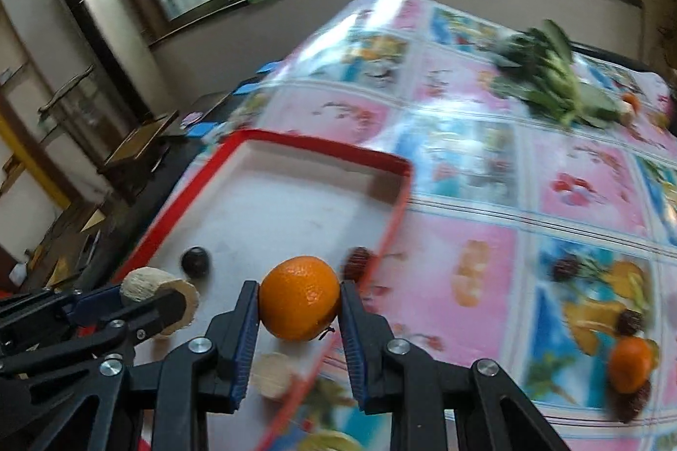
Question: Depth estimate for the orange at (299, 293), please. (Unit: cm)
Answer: About 10.6 centimeters

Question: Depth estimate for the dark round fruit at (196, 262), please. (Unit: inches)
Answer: About 9.5 inches

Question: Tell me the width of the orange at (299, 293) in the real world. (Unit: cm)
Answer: About 3.1 centimeters

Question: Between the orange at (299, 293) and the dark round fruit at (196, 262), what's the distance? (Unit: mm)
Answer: About 161 millimeters

